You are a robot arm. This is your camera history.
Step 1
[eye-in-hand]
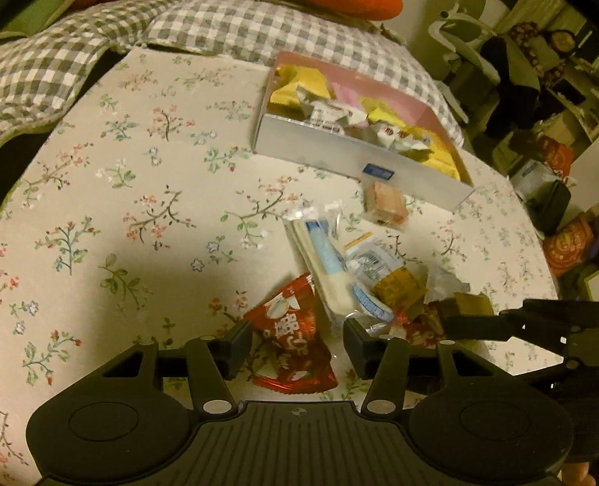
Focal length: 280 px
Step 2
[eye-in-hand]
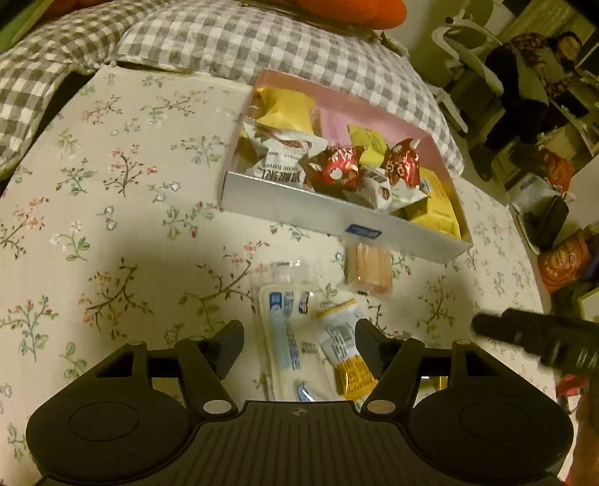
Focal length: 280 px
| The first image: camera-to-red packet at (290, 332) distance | 6 in. |
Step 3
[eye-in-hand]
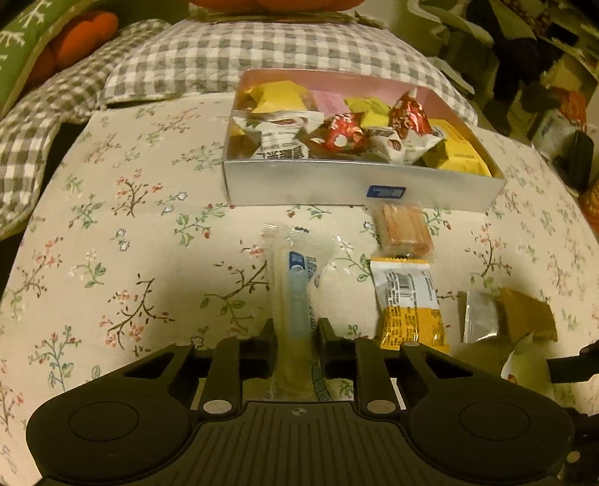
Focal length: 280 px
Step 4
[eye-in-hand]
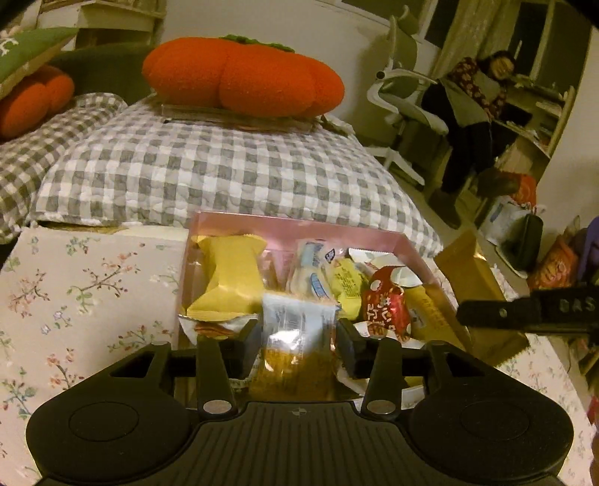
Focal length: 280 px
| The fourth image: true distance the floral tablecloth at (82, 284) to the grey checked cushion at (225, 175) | 7 in. |
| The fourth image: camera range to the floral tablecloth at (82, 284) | 8 in. |
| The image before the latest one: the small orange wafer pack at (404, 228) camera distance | 8 in. |
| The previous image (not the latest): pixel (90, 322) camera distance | 6 in. |
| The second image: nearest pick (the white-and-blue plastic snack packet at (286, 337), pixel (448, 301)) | The white-and-blue plastic snack packet at (286, 337). |
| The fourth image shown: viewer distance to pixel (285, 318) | 6 in. |
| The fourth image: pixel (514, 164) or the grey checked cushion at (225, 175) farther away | Pixel (514, 164). |
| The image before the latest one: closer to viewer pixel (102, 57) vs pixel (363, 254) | Pixel (363, 254). |
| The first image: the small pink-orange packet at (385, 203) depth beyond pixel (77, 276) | 4 in. |
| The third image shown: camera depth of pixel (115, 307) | 6 in. |
